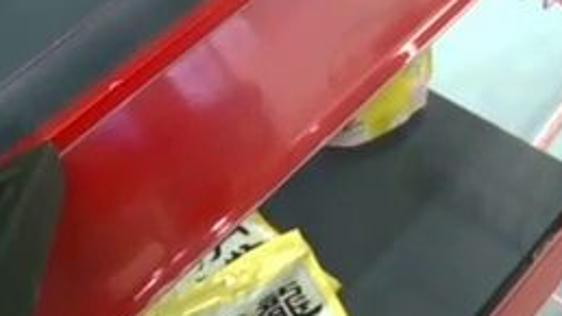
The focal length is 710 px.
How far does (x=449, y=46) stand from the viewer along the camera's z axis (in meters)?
1.37

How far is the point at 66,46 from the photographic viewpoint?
13.2 cm

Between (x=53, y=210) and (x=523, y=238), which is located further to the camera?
(x=523, y=238)

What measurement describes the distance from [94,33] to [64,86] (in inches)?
0.46

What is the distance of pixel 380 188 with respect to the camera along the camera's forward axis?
608 mm

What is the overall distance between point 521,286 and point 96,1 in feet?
1.55

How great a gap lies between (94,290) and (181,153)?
0.03 meters

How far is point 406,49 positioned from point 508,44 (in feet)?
4.15

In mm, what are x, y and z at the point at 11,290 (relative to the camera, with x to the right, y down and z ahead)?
(-38, 19, 101)

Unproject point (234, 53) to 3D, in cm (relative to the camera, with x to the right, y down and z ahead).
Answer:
(-0.9, -1.9, 13.7)

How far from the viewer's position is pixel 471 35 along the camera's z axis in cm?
138.1

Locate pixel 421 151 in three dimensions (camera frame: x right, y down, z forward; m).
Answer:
(0.123, -0.004, 0.626)

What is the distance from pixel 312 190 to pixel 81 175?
49.6 cm

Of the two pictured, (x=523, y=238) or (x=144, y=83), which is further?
(x=523, y=238)

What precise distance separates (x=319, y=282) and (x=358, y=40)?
399 millimetres

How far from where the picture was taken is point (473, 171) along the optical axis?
0.61 m

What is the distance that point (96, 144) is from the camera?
125 mm

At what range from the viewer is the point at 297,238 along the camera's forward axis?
0.56 metres

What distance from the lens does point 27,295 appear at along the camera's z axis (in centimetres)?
10.6

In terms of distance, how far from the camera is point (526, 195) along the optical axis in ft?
1.91
